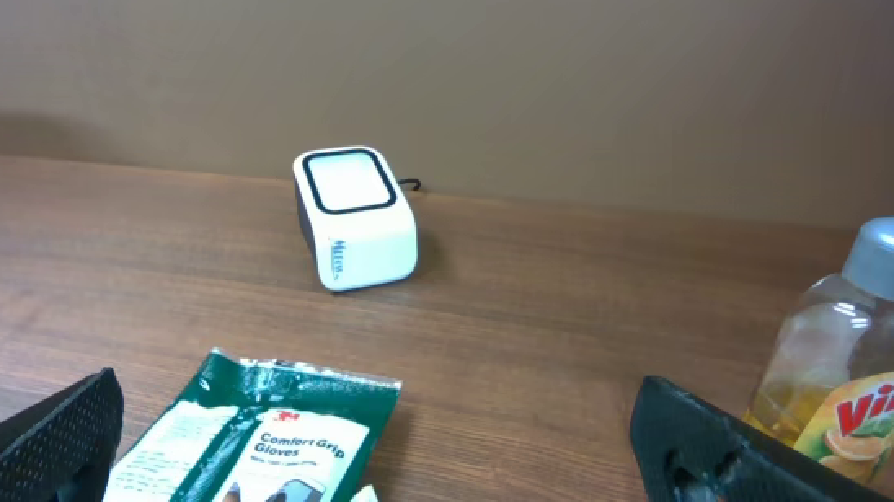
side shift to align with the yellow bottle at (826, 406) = right: 0.198m
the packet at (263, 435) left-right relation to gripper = left
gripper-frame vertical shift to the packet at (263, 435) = down: 0.163m
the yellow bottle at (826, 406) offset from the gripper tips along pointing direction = 0.104m
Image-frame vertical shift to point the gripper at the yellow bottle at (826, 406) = down
